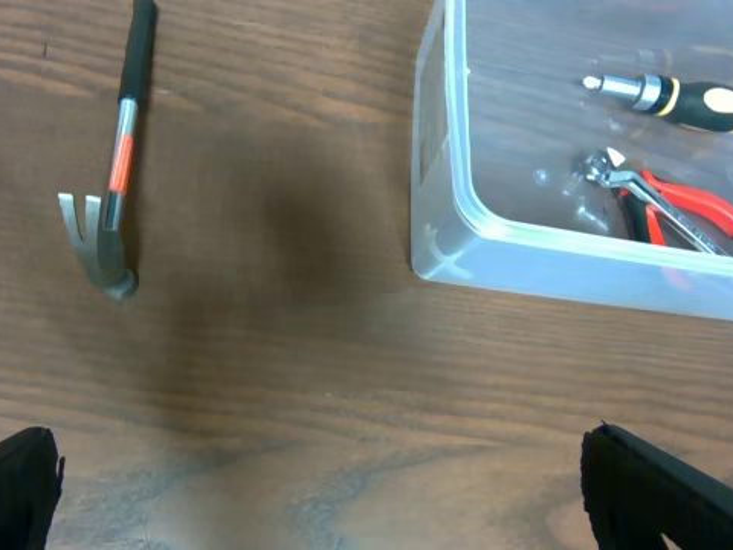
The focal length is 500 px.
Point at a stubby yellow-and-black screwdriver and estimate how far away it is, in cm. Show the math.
Position in the image: (703, 106)
Opposite edges: (669, 120), (676, 78)
Size in the image = sqrt((676 - 669)^2 + (120 - 78)^2) = 43 px
Physical size: about 2.8 cm
Depth = focal length * physical size / size in the image = 500 * 2.8 / 43 = 32.6 cm
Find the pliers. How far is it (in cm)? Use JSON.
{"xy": [655, 199], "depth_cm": 29.9}
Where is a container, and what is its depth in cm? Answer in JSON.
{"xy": [519, 226], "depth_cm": 18.7}
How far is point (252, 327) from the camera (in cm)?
25.7
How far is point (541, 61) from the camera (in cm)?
34.8
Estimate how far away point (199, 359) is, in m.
0.25
